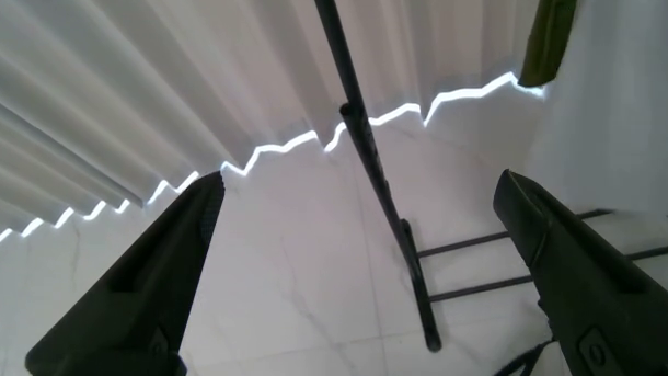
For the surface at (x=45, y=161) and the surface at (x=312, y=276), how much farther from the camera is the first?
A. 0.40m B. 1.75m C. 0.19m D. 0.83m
C. 0.19m

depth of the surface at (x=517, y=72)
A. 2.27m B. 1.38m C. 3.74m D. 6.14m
B. 1.38m

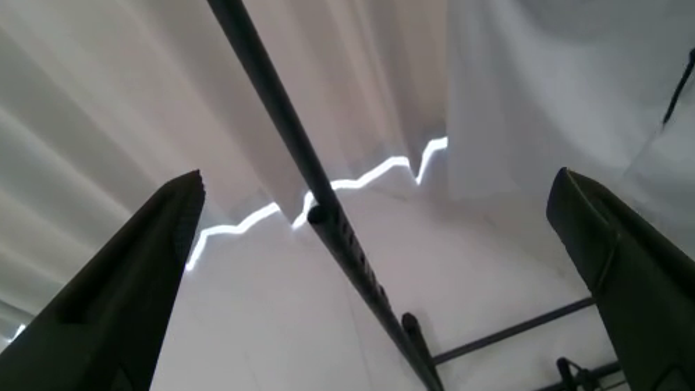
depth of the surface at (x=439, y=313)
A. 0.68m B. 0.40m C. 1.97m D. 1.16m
D. 1.16m

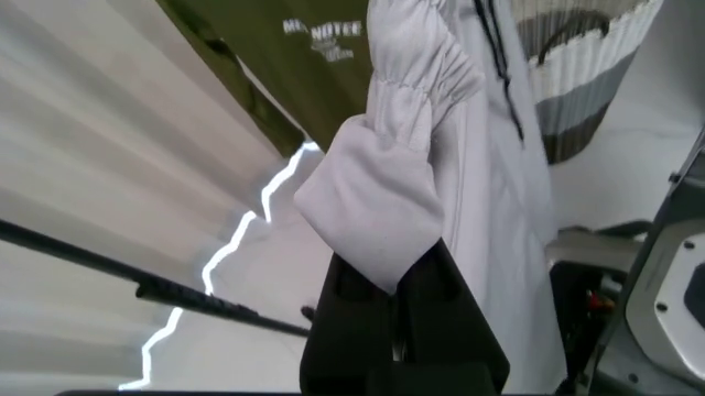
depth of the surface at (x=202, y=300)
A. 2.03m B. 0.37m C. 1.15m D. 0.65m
D. 0.65m

